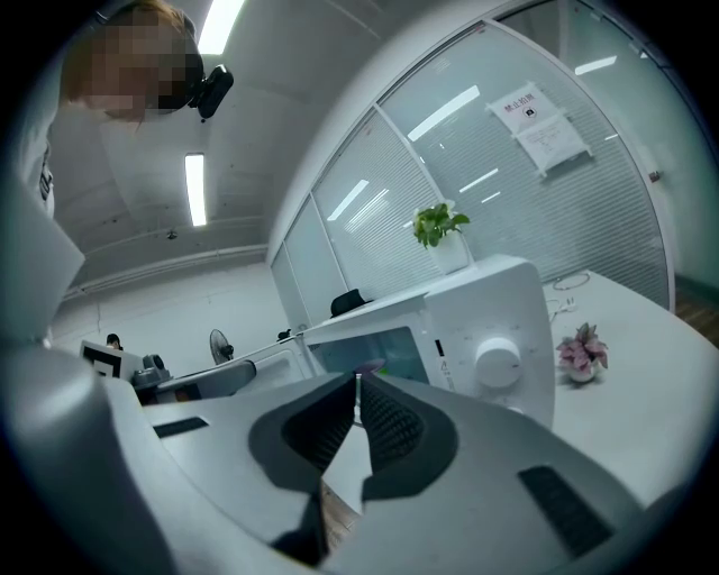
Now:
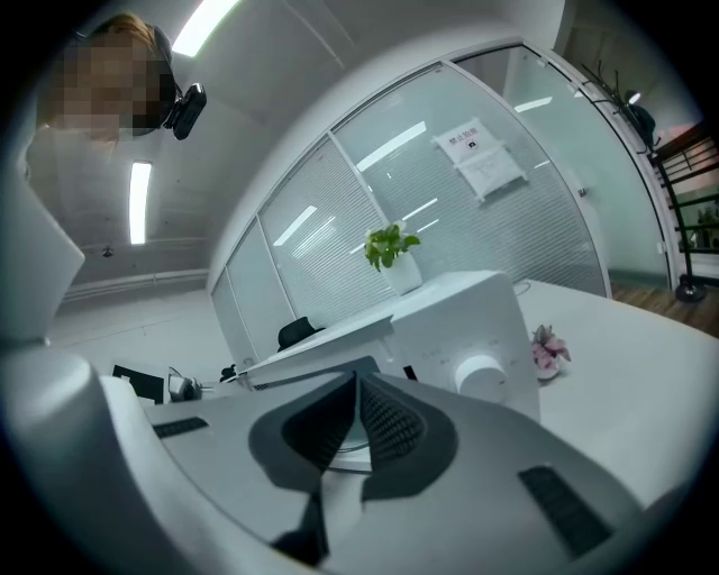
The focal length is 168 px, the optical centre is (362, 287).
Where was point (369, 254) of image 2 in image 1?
[417, 232]
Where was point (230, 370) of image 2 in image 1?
[286, 333]
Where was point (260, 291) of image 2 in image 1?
[315, 263]
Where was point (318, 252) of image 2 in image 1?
[370, 226]
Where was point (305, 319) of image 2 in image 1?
[356, 291]
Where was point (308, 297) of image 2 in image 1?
[361, 269]
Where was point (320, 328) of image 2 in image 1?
[370, 300]
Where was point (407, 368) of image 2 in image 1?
[437, 342]
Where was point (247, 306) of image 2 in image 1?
[304, 277]
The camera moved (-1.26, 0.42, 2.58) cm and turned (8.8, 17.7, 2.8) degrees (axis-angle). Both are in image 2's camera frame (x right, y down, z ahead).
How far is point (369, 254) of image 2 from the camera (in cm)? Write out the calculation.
Same point in image 1: (417, 232)
Lens distortion: small
With the camera's turn undone = (417, 232) rotated by (-8.8, -17.7, -2.8) degrees = (360, 260)
Disparity in x = 360 - 369 = -9 px, too small to triangulate
Depth ≈ 33.6 cm
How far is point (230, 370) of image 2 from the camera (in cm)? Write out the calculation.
Same point in image 1: (286, 333)
Lens distortion: too large to triangulate
Depth ≈ 212.5 cm
